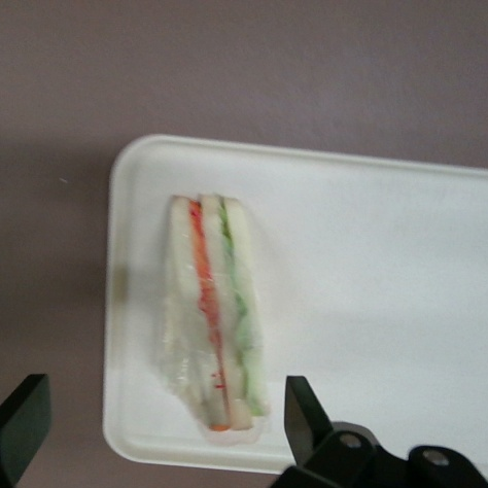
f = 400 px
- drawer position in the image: Not in the image.
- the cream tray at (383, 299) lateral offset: Right: 15.2 centimeters.
